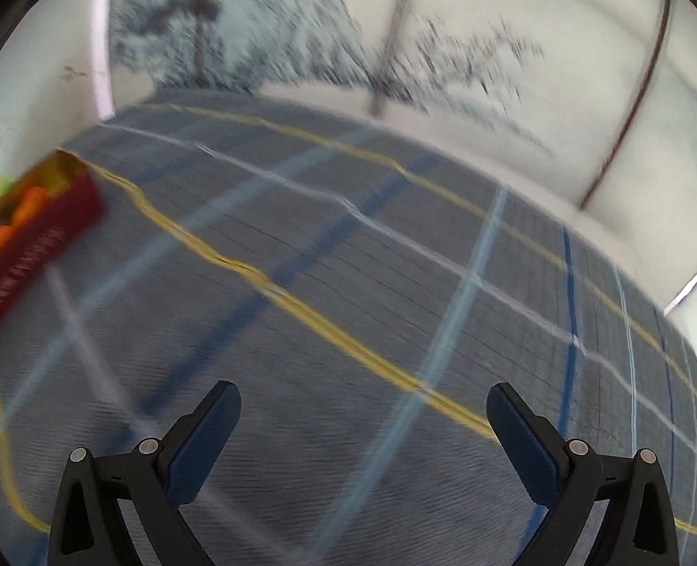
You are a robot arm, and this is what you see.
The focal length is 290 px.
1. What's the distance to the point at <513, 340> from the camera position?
18.0cm
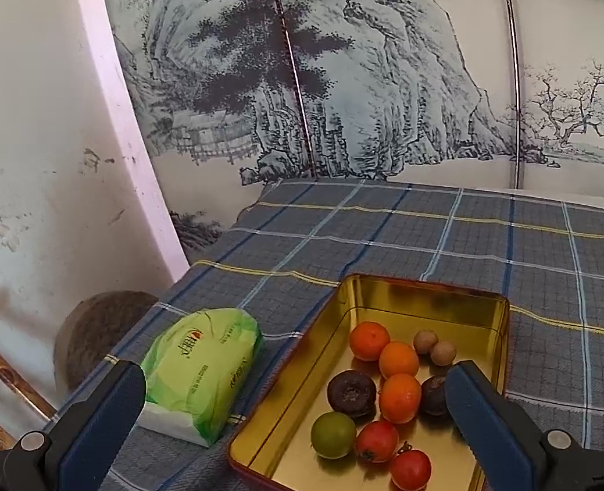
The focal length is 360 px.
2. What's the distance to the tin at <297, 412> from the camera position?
29.4cm
